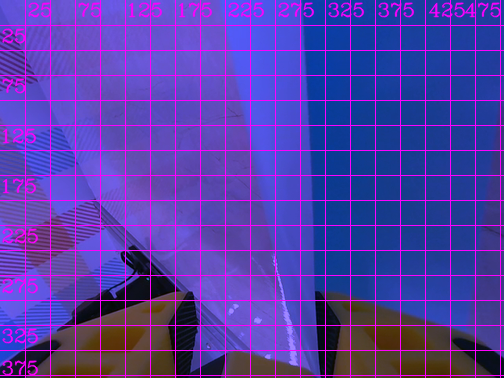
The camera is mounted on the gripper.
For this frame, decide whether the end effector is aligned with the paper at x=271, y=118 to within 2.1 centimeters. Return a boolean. False
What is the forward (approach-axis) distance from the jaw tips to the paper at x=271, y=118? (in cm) 6.2 centimeters.
